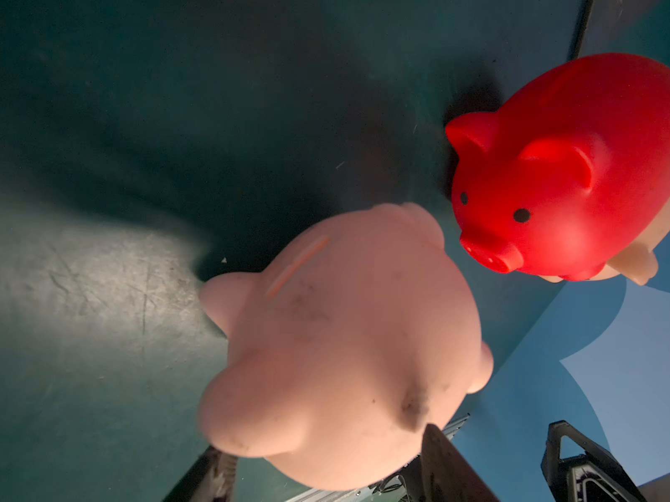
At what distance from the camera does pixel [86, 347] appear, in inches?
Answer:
about 4.6 in
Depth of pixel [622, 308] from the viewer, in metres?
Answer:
about 0.538 m
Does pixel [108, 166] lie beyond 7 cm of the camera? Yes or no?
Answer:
yes
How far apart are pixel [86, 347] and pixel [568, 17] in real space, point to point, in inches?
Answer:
about 13.1 in
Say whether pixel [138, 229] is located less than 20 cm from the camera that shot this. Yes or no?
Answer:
yes
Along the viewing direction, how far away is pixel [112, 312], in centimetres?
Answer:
about 11.7 cm
